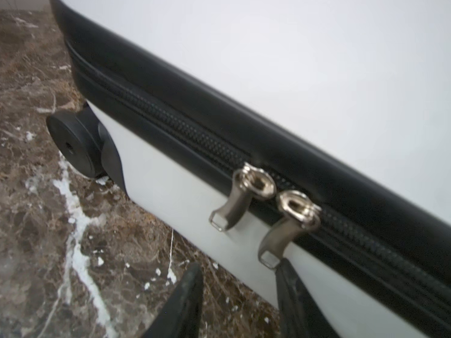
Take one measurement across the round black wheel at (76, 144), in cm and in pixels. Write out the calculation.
True size ~ 5.2 cm
Endpoints: (70, 111), (82, 173)
Size in the image = sqrt((82 - 70)**2 + (173 - 111)**2) = 63 px
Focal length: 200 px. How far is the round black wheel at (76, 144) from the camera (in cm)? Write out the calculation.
Distance from the camera = focal length * true size / size in the image = 200 * 5.2 / 63 = 16.5 cm
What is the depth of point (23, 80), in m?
0.259
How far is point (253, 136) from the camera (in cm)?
6.8
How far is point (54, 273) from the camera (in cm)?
13.9
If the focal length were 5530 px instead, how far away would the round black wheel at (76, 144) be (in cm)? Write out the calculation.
Distance from the camera = focal length * true size / size in the image = 5530 * 5.2 / 63 = 456.4 cm
